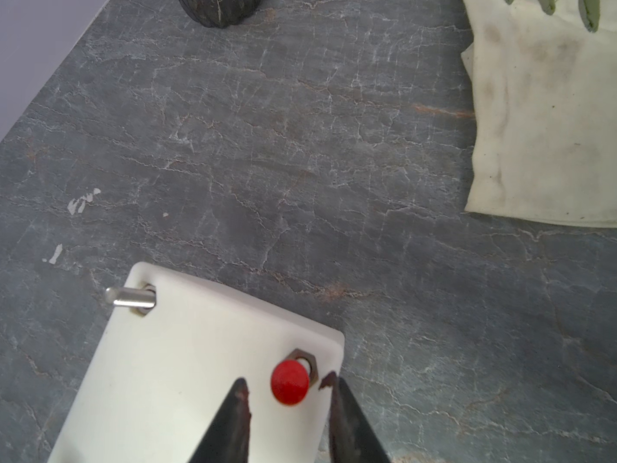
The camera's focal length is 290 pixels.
Now find how far point (x=121, y=101) is from the red sleeve @ (x=289, y=386).
Answer:
Roughly 0.35 m.
What's the z-distance of point (x=14, y=83) from the camera?
Answer:
Roughly 0.32 m.
I need the actual distance from point (x=99, y=49) to point (x=305, y=249), not the on-screen one.
Answer:
Roughly 0.35 m.
Along the viewing direction, how far away is the red sleeve @ (x=289, y=386)?
Answer:
Roughly 0.10 m.
What's the range from the camera to point (x=121, y=101)?
Answer:
Roughly 0.31 m.
